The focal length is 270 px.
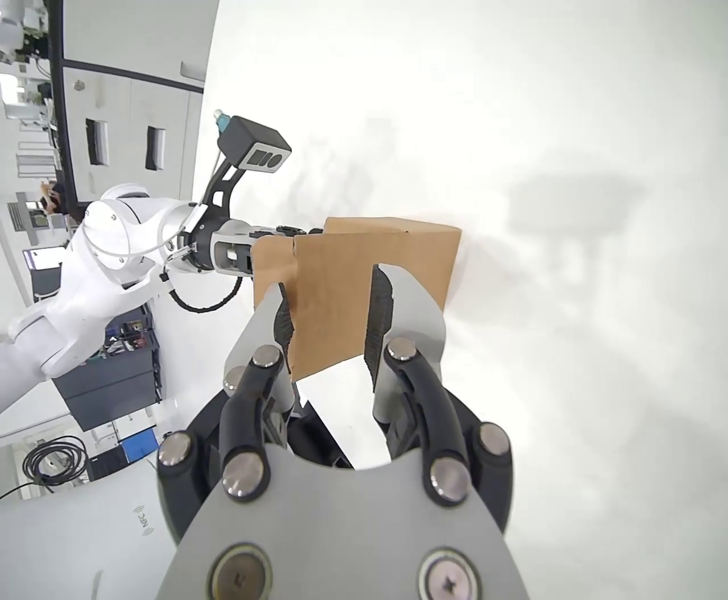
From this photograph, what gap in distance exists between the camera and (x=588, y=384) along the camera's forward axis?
17.8cm

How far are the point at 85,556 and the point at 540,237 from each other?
56.3cm

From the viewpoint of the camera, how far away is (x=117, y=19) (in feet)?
1.656

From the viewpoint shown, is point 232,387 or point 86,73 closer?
point 232,387

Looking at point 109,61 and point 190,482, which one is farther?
point 109,61

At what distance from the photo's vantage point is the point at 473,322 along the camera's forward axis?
0.231m

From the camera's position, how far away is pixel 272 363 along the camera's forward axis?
0.083m

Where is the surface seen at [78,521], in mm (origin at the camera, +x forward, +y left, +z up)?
(313, 333, -288)

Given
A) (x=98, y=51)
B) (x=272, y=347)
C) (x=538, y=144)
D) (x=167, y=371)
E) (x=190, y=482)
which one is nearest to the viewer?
(x=190, y=482)

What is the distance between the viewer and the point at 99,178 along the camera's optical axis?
71.5cm

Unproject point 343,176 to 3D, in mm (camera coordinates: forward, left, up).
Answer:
(302, 3, 130)

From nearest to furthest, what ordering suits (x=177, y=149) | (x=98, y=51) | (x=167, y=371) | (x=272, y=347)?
(x=272, y=347)
(x=98, y=51)
(x=177, y=149)
(x=167, y=371)

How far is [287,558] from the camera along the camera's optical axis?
0.048 m

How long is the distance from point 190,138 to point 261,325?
924mm

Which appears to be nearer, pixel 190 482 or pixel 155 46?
pixel 190 482

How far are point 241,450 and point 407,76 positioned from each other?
0.290 meters

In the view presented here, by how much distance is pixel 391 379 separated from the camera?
0.079 meters

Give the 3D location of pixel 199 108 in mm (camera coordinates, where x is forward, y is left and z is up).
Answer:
(739, 404, 518)

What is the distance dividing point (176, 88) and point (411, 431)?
93.3 centimetres

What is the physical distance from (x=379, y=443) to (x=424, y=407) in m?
0.324

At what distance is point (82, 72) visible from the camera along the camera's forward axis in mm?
532

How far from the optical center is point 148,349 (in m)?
4.929

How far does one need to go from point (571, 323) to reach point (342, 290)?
0.166 m
